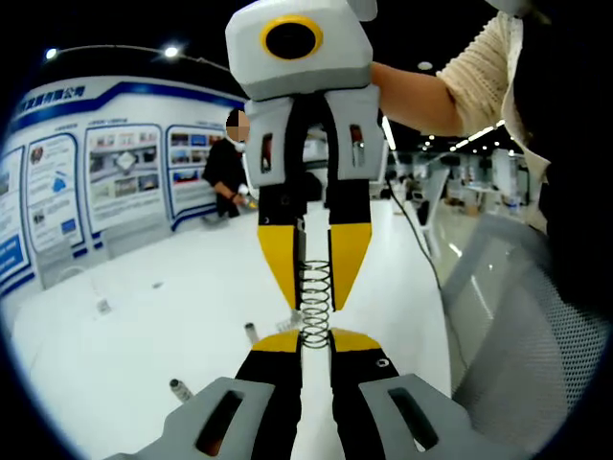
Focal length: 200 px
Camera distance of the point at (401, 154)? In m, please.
4.785 m
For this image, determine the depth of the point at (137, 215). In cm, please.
150.6 cm
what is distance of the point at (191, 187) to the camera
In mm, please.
2095 mm
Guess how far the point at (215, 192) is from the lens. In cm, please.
243.9 cm
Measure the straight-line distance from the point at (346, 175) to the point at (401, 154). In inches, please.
224.7 in
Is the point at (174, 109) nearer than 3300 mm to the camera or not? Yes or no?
yes
